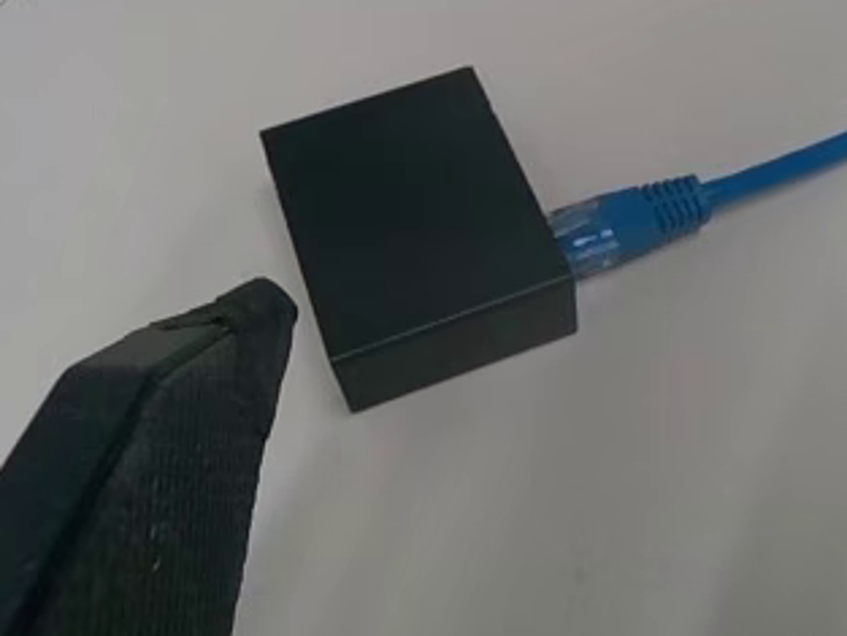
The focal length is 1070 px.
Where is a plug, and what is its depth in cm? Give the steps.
Location: (623, 228)
Endpoints: (623, 189), (648, 252)
Span in pixels = sqrt((648 - 623)^2 + (252 - 189)^2) = 68 px
Actual span: about 1.2 cm
Distance from the camera = focal length * actual span / span in pixels = 1070 * 1.2 / 68 = 18.9 cm
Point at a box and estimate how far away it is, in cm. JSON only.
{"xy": [415, 239], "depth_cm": 18.6}
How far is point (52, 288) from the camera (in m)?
0.21
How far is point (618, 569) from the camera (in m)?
0.17
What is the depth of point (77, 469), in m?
0.07
